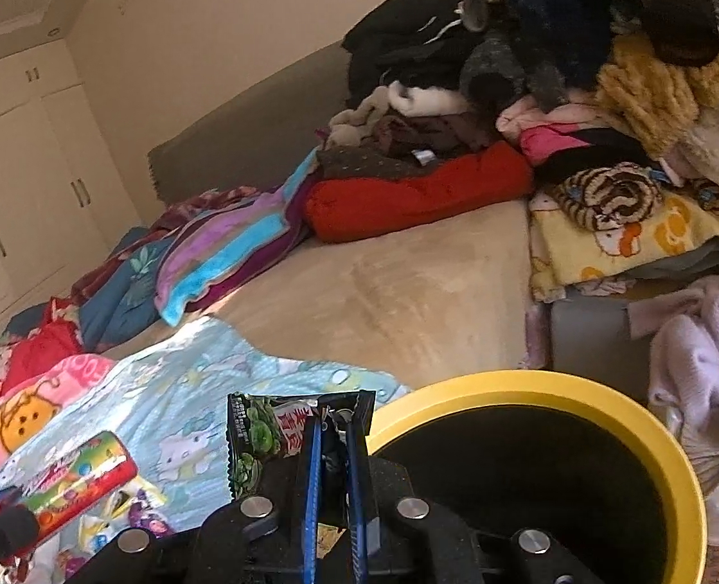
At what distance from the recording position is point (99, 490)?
13.4cm

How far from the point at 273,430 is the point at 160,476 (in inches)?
12.56

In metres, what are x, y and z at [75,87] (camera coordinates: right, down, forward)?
(-2.279, -1.790, 2.306)

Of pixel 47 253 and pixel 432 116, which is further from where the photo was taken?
pixel 47 253

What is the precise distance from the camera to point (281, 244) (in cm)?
92.1

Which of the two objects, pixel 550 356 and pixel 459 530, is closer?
pixel 459 530

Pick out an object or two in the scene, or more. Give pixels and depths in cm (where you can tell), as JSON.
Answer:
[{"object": "tube", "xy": [79, 480], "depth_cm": 12.9}, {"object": "green snack wrapper", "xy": [266, 432], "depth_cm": 13.8}, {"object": "bin", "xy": [683, 477]}]

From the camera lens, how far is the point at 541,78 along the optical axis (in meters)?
0.601

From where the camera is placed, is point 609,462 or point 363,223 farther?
point 363,223

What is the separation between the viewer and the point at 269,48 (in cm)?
164.9

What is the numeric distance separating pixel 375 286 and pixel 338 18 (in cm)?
146.6

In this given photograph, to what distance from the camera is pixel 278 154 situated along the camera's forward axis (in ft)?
5.428

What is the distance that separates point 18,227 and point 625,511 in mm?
3235

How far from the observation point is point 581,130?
637 mm

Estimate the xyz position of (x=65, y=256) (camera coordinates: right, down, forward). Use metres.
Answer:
(-2.164, -0.326, 2.333)

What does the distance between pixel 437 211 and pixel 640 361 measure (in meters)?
0.501

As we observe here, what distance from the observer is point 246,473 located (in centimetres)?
13.9

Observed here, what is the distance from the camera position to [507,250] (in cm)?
69.5
